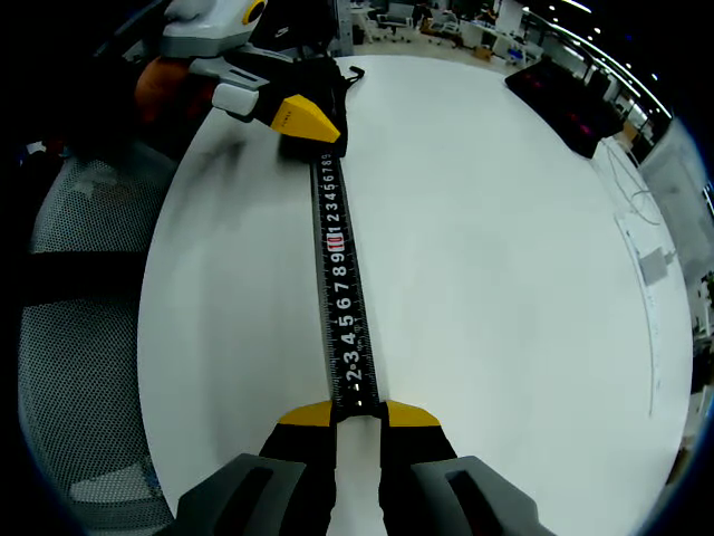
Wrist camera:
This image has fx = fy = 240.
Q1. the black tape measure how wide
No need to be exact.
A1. Approximately 2cm

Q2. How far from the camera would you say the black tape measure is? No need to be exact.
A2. Approximately 12cm

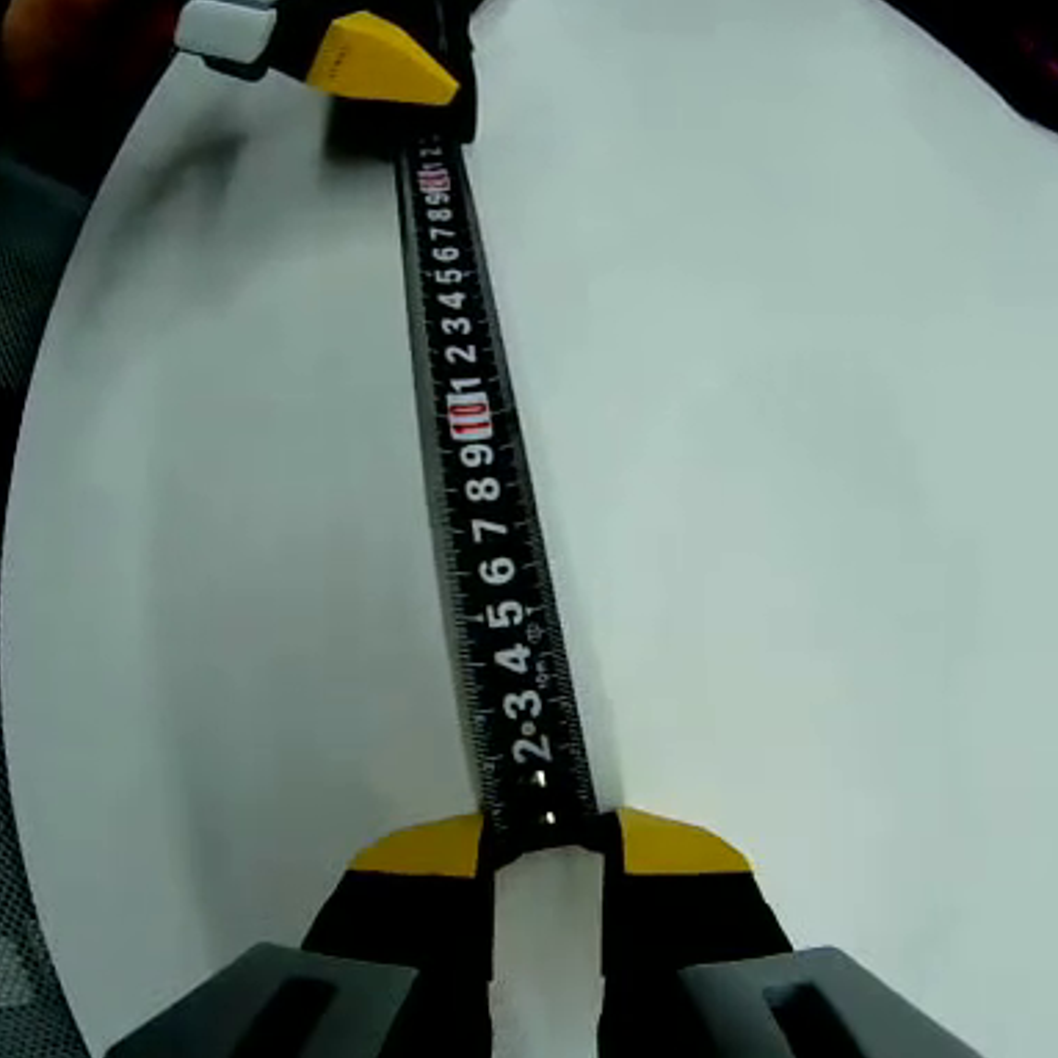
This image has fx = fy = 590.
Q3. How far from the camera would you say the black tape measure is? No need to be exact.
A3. Approximately 12cm

